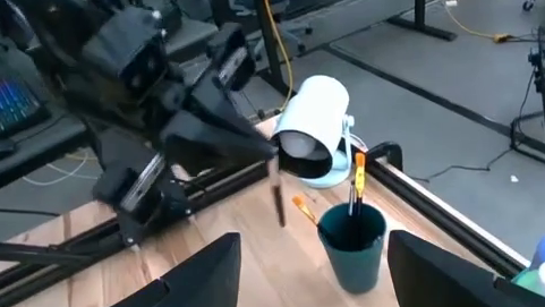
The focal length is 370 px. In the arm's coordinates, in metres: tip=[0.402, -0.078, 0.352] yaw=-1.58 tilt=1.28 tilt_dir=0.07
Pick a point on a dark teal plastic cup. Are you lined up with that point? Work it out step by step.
Dark teal plastic cup: at (365, 231)
Going straight down, the gripper lands: below the image
Error right in the image ≈ 0.026 m
Error up in the image ≈ 0.257 m
Image right, in the arm's axes = (cos(yaw), sin(yaw)) = (cos(-1.58), sin(-1.58)) = (-0.009, -1.000)
Image up, in the arm's axes = (-sin(yaw), cos(yaw)) = (1.000, -0.009)
Move = error right * image right + error up * image up = 0.026 * (-0.009, -1.000) + 0.257 * (1.000, -0.009) = (0.257, -0.028) m
Target = tip + move = (0.402, -0.078) + (0.257, -0.028) = (0.659, -0.106) m
Distance to move = sqrt(0.257^2 + (-0.028)^2) = 0.259 m
Lined up (within 0.02 m)? 0.259 >= 0.02, so no
